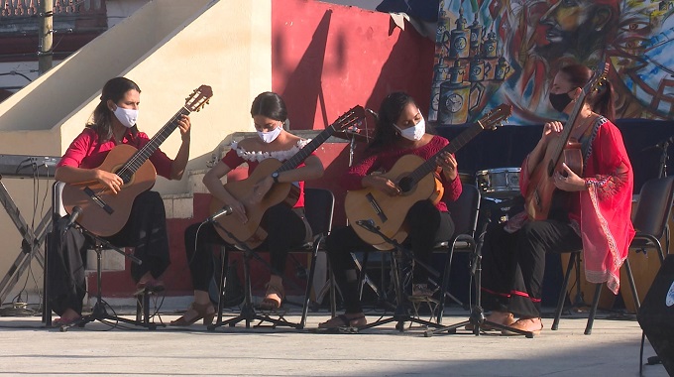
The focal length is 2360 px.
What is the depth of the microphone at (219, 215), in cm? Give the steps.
Edges: (206, 220), (231, 208)
Actual size across the view ≈ 14.7 cm
Size in the image = √((231 - 206)² + (220 - 208)²) = 28 px
Distance = focal length × actual size / size in the image = 2360 × 14.7 / 28 = 1239.0 cm
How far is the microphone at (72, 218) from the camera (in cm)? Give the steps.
Edges: (75, 206), (67, 230)
Actual size across the view ≈ 13.6 cm
Size in the image = √((75 - 67)² + (230 - 206)²) = 25 px
Distance = focal length × actual size / size in the image = 2360 × 13.6 / 25 = 1283.8 cm
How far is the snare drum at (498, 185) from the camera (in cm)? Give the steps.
Edges: (476, 183), (519, 183)
Actual size across the view ≈ 25.5 cm
Size in the image = 519 - 476 = 43 px
Distance = focal length × actual size / size in the image = 2360 × 25.5 / 43 = 1399.5 cm
